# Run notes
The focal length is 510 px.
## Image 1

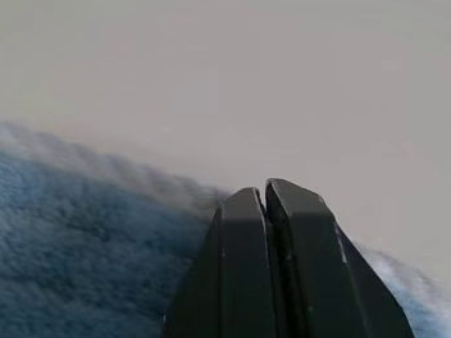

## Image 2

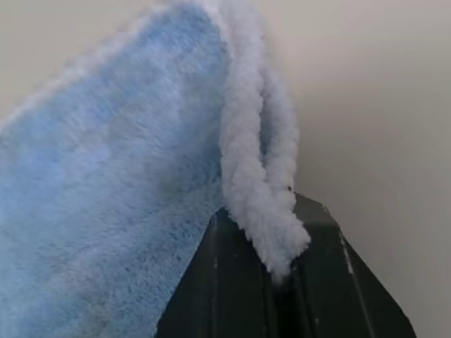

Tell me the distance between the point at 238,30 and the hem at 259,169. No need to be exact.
approx. 4 cm

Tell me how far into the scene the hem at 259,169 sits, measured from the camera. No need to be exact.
approx. 8 cm

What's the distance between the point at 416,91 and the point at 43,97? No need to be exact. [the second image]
approx. 9 cm

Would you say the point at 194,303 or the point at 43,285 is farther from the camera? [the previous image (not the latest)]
the point at 43,285

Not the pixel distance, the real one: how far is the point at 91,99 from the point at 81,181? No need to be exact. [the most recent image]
approx. 2 cm

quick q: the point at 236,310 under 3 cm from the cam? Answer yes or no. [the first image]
no

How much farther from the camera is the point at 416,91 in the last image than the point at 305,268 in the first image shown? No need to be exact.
3 cm

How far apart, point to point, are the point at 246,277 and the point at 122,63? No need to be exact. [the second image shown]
approx. 7 cm

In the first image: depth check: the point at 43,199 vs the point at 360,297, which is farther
the point at 43,199

